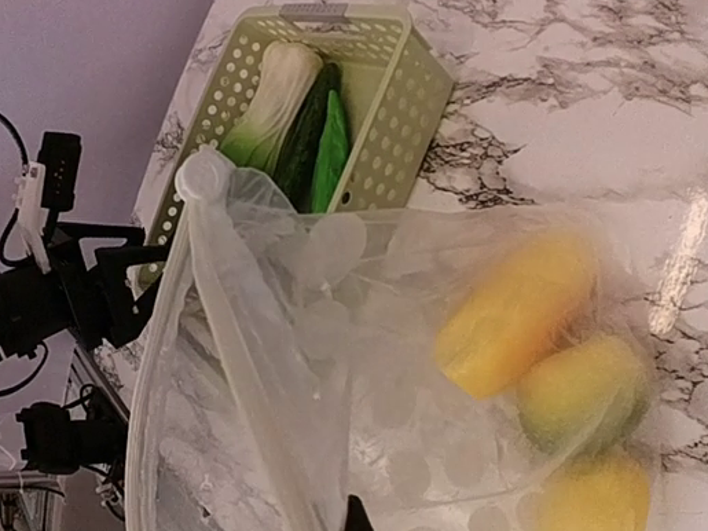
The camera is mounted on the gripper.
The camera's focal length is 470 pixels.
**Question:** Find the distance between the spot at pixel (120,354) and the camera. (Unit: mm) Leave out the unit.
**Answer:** 598

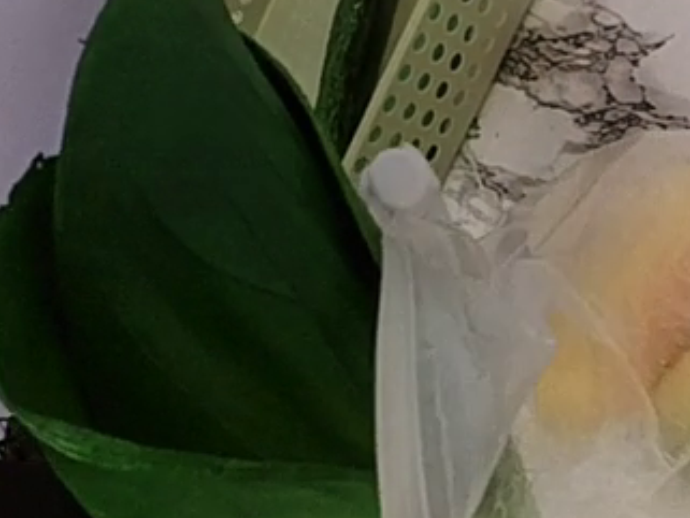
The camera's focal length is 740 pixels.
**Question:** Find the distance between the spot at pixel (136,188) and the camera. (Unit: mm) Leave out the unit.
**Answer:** 106

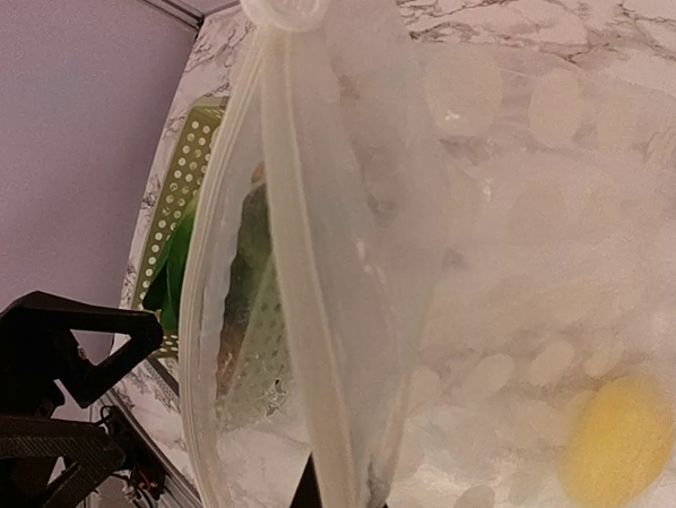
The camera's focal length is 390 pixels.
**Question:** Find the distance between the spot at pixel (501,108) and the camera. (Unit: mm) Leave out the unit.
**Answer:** 280

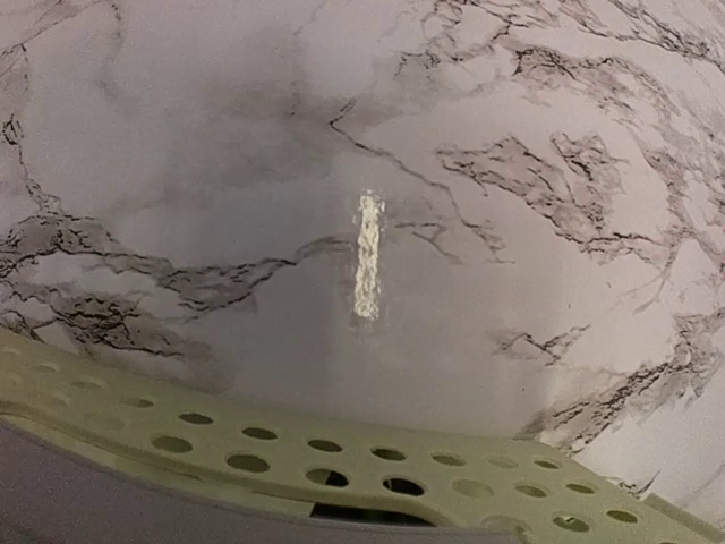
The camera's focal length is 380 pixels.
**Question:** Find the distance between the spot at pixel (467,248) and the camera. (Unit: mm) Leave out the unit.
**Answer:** 107

